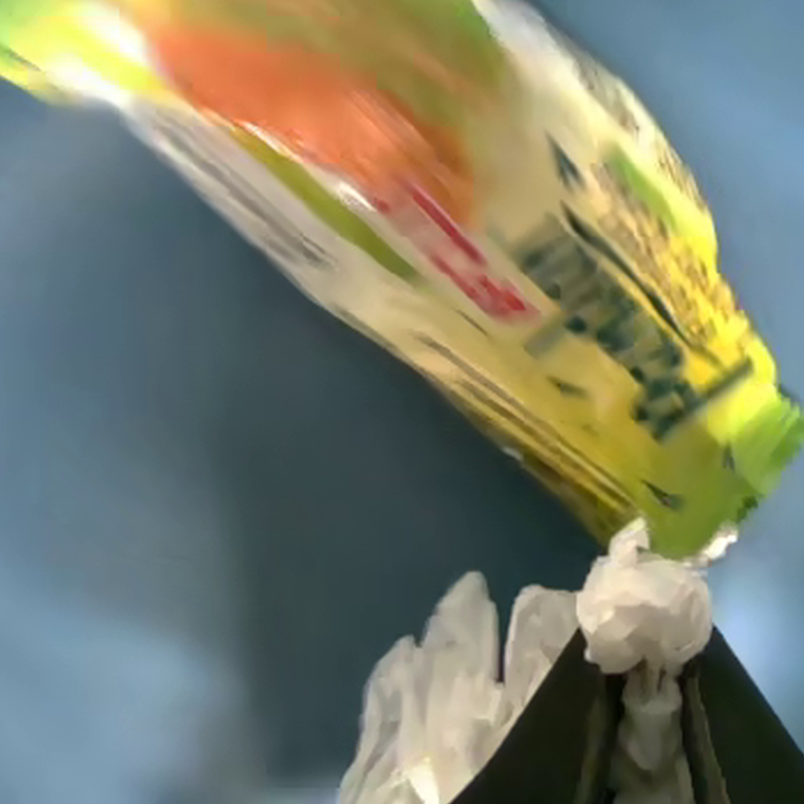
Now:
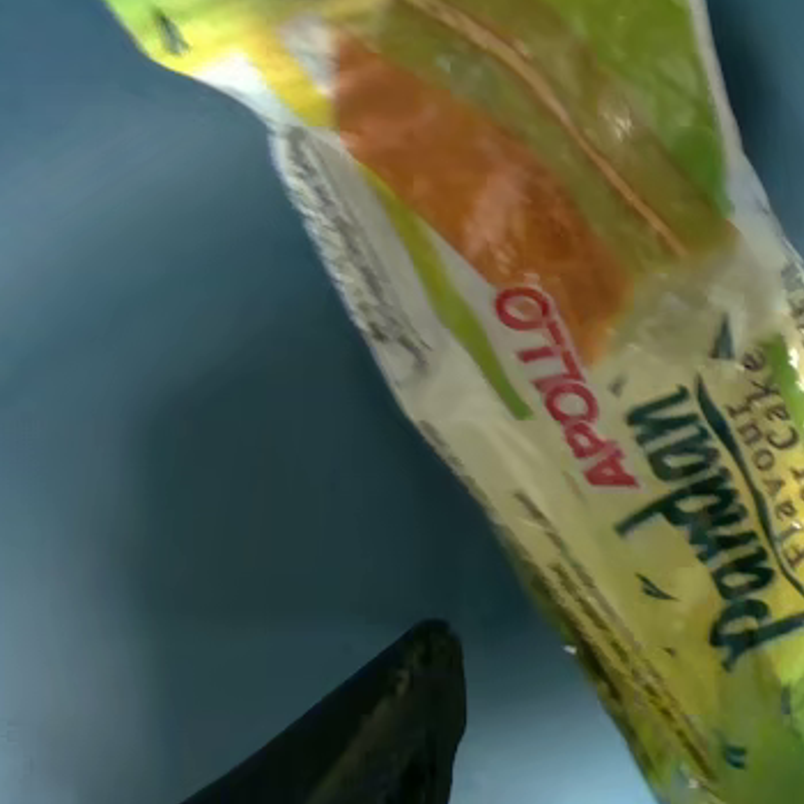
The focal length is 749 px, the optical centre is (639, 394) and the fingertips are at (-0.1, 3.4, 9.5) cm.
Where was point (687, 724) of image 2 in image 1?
[608, 478]
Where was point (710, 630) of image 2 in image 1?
[633, 410]
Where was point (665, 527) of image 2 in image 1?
[567, 336]
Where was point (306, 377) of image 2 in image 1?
[262, 317]
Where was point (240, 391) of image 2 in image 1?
[220, 342]
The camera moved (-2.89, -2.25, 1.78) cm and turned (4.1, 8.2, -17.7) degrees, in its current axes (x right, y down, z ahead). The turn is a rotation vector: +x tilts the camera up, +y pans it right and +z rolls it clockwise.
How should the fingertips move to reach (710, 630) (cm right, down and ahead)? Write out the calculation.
Match in image 1: (633, 410)
Lens distortion: small
Corrected for the turn = (633, 410) rotated by (-4.1, -8.2, 17.7) degrees = (513, 444)
Shift in x = 513 − 710 = -197 px
Pixels from centre = 513 − 639 = -126 px
Depth = (focal length × move right − pixels from centre × move ahead) ÷ shift = (749 × (-2.89) − (-126) × 1.78) ÷ (-197) = (-2164.61 − (-224.28)) ÷ (-197) = -1940.33 ÷ (-197) = 9.8 cm
Right of the camera = (x − centre x) × depth ÷ focal length = (710 − 639) × 9.8 ÷ 749 = 0.9 cm
Down from the camera = (y − centre y) × depth ÷ focal length = (630 − 394) × 9.8 ÷ 749 = 3.1 cm
Offset = (right, down, depth) − fingertips = (0.9, 3.1, 9.8) − (-0.1, 3.4, 9.5) = (1.0, -0.3, 0.3) cm
Between the fingers? yes
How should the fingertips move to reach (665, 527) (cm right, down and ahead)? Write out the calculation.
Match in image 1: (567, 336)
Lens distortion: small
Corrected for the turn = (567, 336) rotated by (-4.1, -8.2, 17.7) degrees = (472, 352)
Shift in x = 472 − 665 = -193 px
Pixels from centre = 472 − 639 = -167 px
Depth = (focal length × move right − pixels from centre × move ahead) ÷ shift = (749 × (-2.89) − (-167) × 1.78) ÷ (-193) = (-2164.61 − (-297.26)) ÷ (-193) = -1867.35 ÷ (-193) = 9.7 cm
Right of the camera = (x − centre x) × depth ÷ focal length = (665 − 639) × 9.7 ÷ 749 = 0.3 cm
Down from the camera = (y − centre y) × depth ÷ focal length = (527 − 394) × 9.7 ÷ 749 = 1.7 cm
Offset = (right, down, depth) − fingertips = (0.3, 1.7, 9.7) − (-0.1, 3.4, 9.5) = (0.4, -1.7, 0.2) cm
Between the fingers? maybe
